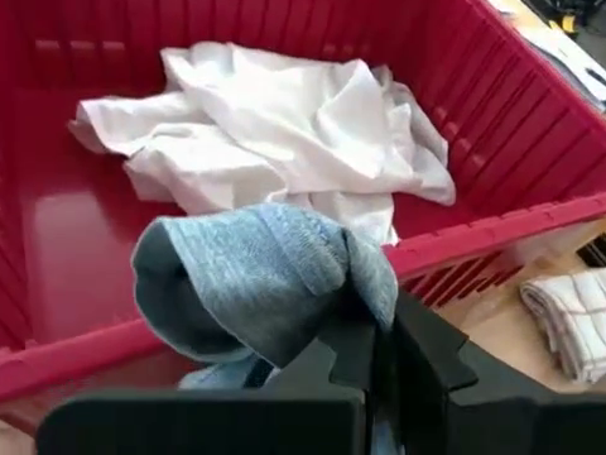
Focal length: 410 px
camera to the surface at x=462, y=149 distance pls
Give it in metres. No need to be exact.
Maybe 0.52 m.
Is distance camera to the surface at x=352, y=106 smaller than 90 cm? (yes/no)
Yes
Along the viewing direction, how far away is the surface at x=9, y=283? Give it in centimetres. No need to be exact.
Approximately 34 cm.
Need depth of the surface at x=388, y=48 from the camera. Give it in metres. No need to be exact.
The camera is 0.60 m from the surface at x=388, y=48.
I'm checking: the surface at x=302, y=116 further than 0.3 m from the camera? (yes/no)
Yes
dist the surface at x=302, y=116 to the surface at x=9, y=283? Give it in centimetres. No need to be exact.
Estimated: 31 cm.
